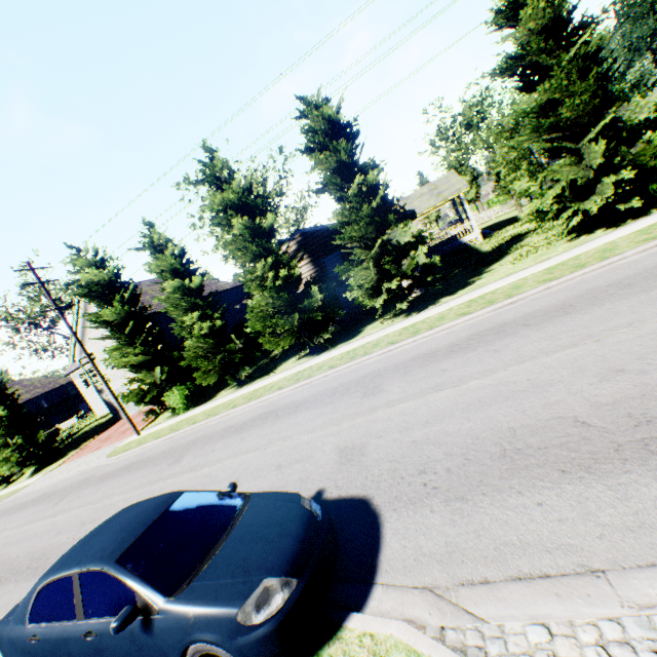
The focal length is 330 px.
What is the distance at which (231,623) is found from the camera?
3.14 m

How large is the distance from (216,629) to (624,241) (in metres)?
13.7

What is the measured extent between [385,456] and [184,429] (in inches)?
512

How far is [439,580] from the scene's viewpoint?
3.47 meters

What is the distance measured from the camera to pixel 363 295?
15.8m

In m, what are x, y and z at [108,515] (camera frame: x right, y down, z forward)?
(-6.84, 5.82, 10.21)

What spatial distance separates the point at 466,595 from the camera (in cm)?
321

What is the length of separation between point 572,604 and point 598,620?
0.19m

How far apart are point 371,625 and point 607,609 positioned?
206 cm

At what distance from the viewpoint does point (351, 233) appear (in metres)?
15.0

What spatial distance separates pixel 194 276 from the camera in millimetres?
19125

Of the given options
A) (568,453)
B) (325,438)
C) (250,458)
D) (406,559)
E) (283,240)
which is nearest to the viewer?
(406,559)

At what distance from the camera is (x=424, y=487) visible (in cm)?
482

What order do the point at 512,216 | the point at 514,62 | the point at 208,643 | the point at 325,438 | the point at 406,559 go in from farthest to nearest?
the point at 512,216, the point at 514,62, the point at 325,438, the point at 406,559, the point at 208,643

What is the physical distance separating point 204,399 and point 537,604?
20.9m

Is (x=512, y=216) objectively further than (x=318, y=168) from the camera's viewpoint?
Yes

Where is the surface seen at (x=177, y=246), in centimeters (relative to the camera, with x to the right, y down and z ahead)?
(-897, -483, 1945)

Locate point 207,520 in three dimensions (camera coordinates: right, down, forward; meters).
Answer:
(-1.61, 2.56, 4.37)

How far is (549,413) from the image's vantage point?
4980mm

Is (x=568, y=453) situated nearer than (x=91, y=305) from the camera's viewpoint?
Yes

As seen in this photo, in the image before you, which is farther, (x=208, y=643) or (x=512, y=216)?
(x=512, y=216)

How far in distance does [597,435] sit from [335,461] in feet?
14.3

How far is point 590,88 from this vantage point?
10.8 m
